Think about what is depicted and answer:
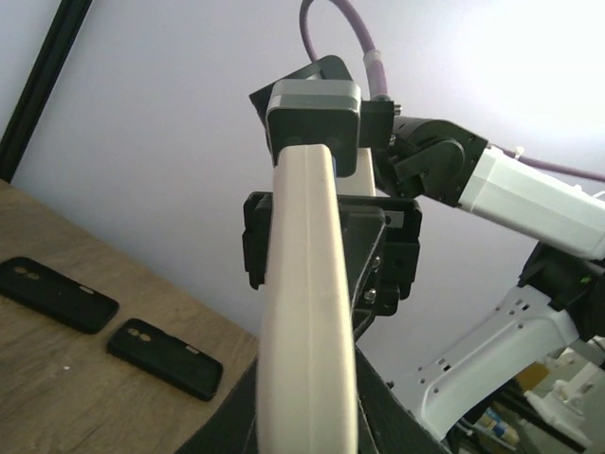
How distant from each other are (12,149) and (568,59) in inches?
40.17

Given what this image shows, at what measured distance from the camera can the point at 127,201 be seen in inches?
28.74

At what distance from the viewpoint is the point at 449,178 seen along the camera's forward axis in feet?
0.903

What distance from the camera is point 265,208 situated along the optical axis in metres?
0.206

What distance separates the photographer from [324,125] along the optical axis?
0.552 ft

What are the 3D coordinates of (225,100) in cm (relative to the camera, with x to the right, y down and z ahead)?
(-14.3, -23.3, 68.9)

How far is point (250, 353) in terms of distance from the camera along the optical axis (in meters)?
0.627

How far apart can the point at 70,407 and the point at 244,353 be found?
28.5 centimetres

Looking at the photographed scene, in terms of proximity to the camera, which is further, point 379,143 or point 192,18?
point 192,18

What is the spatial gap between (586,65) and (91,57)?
0.879 meters

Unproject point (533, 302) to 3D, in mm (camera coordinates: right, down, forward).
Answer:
(242, 80, 383)

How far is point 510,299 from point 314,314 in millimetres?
420

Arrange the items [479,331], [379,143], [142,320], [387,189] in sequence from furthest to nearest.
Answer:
[142,320] → [479,331] → [387,189] → [379,143]

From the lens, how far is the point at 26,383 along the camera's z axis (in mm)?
362

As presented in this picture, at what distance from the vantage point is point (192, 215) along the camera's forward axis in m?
0.723

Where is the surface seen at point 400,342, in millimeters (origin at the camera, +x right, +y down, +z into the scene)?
(194, 229, 730)

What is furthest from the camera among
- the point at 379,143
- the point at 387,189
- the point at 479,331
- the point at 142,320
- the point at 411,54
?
the point at 411,54

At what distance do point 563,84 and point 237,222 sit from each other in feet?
2.040

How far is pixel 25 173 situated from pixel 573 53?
103.4 centimetres

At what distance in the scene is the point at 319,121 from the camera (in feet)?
0.546

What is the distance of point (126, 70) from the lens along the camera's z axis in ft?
2.286

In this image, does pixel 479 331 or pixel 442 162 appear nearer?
pixel 442 162

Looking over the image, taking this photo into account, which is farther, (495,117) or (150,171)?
(150,171)
